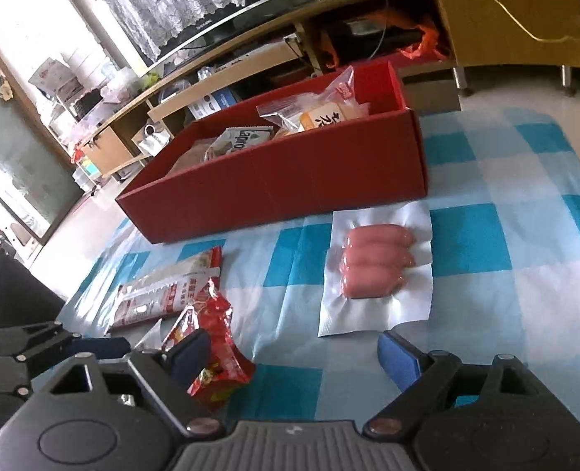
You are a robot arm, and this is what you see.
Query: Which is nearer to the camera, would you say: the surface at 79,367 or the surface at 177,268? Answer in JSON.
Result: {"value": "surface at 79,367"}
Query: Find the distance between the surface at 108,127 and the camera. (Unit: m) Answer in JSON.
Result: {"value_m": 1.297}
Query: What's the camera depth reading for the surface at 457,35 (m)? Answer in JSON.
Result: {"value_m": 0.570}
